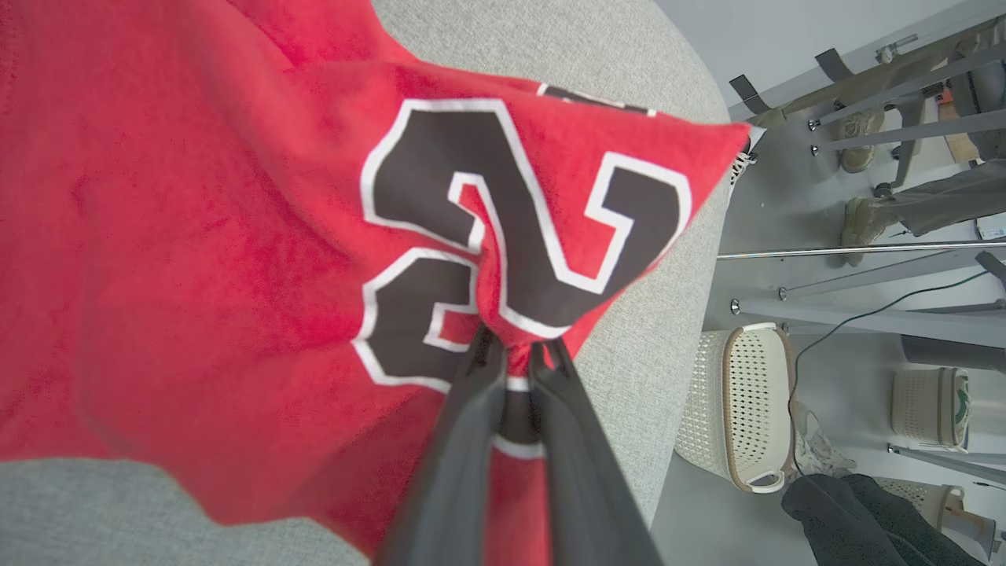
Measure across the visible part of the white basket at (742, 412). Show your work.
Actual span ≈ 29.1 cm
Edges: (727, 479), (763, 323)
Span in pixels = √((763 - 727)² + (479 - 323)²) = 160 px
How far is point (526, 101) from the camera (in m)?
0.08
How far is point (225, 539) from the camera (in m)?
0.14
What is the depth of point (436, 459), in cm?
6.1
